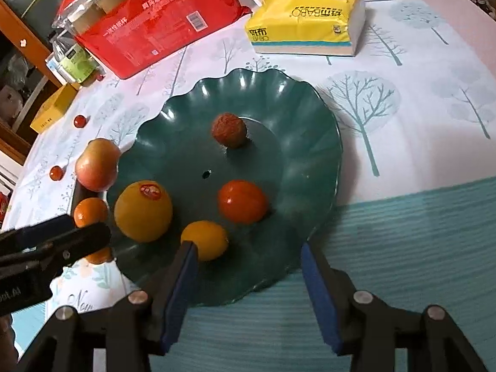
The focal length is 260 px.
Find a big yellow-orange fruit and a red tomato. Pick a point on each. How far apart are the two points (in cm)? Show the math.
Big yellow-orange fruit: pixel (143, 210), depth: about 20.2 cm
Red tomato: pixel (242, 202), depth: about 18.4 cm
Offset in the image plane: about 8.4 cm
Depth offset = 20.2 - 18.4 = 1.8 cm
Total distance = sqrt(offset in the image plane^2 + depth offset^2) = sqrt(8.4^2 + 1.8^2) = 8.6 cm
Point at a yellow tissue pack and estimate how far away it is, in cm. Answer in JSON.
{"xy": [292, 21], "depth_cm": 25.2}
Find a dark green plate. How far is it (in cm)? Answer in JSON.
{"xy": [292, 156], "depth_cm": 21.6}
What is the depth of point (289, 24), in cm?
25.5
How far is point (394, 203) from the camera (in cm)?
17.1
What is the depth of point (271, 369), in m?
0.15
